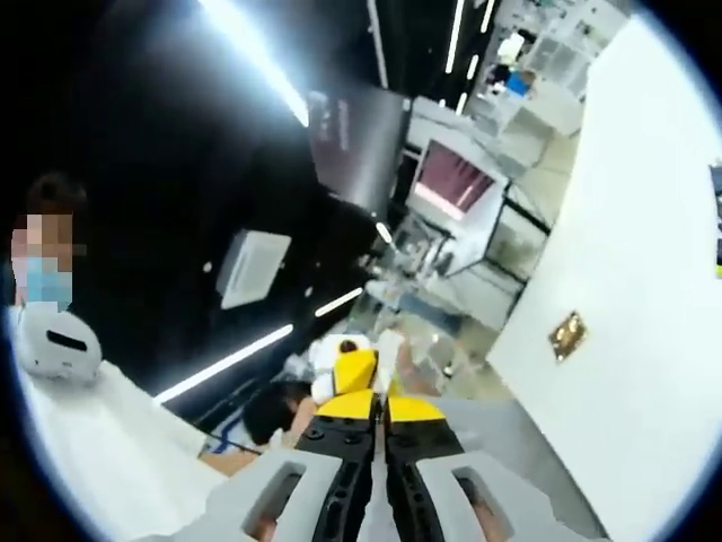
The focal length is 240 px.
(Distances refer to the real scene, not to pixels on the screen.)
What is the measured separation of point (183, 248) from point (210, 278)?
0.609 m

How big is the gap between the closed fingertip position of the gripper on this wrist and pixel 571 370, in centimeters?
25.7

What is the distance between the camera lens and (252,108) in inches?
59.26

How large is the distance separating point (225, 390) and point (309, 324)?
7.505ft

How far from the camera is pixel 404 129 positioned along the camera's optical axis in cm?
51.7

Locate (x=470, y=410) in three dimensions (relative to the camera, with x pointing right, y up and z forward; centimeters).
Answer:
(13.2, -17.8, 28.1)

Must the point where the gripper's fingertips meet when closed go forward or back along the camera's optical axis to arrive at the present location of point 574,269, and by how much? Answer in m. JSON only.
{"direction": "forward", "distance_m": 0.173}

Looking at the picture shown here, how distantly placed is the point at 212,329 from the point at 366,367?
3485 mm

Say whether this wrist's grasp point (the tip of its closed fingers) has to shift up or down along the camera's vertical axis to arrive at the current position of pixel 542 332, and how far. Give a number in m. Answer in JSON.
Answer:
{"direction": "down", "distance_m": 0.028}

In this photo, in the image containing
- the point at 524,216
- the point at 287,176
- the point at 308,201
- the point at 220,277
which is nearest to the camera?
the point at 524,216

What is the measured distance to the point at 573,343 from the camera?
0.234 meters

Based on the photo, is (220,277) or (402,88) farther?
(402,88)

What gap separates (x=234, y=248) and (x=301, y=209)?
123.1 cm

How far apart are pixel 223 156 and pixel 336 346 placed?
2.239 meters

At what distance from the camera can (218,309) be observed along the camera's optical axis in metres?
2.669

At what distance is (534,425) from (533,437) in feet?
0.062

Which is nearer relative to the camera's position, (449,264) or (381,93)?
(381,93)

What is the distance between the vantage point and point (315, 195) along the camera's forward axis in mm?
3180

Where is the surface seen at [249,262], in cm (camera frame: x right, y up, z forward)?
(-136.0, 21.3, 232.1)

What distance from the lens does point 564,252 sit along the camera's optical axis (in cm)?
35.2

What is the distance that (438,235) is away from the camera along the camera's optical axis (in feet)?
4.824

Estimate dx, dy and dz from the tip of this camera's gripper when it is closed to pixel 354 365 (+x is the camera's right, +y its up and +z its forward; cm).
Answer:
(-2.5, 0.4, 1.5)

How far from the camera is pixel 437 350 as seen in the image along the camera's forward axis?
69.64 inches

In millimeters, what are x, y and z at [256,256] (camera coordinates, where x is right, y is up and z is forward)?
(-1306, 278, 2380)

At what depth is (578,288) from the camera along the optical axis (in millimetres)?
274

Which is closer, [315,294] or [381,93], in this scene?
[381,93]

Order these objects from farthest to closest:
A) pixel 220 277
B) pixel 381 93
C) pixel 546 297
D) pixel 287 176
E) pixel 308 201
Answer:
pixel 308 201, pixel 287 176, pixel 220 277, pixel 381 93, pixel 546 297
